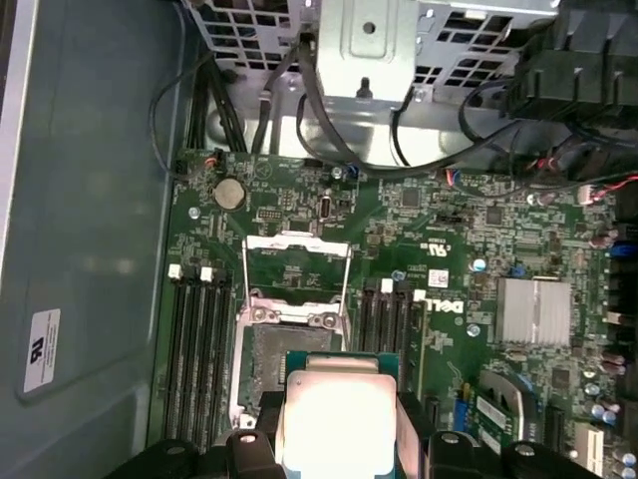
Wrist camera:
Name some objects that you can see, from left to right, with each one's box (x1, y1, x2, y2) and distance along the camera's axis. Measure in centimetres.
green motherboard: [149, 154, 613, 448], 26.8 cm
black cable: [149, 52, 213, 182], 23.9 cm
black memory slot: [163, 282, 188, 439], 25.8 cm
black memory slot: [175, 284, 200, 440], 26.0 cm
black memory slot: [194, 285, 218, 450], 26.0 cm
black cable: [203, 57, 247, 153], 28.4 cm
black memory slot: [207, 278, 231, 447], 26.1 cm
black cable: [251, 46, 297, 154], 28.7 cm
black cable: [299, 43, 520, 180], 20.3 cm
black memory slot: [359, 289, 375, 351], 26.2 cm
black cable: [390, 86, 414, 167], 27.9 cm
black memory slot: [394, 291, 413, 391], 26.0 cm
black cable: [458, 79, 511, 155], 26.0 cm
black cable: [566, 122, 638, 150], 21.2 cm

